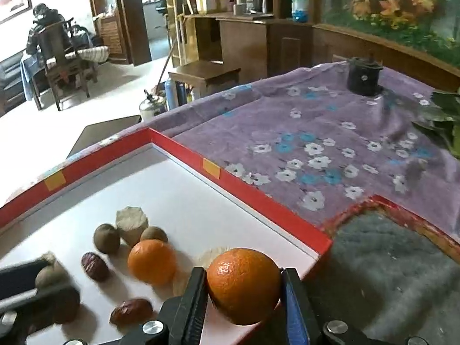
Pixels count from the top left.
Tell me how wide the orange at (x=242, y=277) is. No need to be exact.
Looks like 3 centimetres.
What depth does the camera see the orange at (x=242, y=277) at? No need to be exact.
Looks like 10 centimetres.
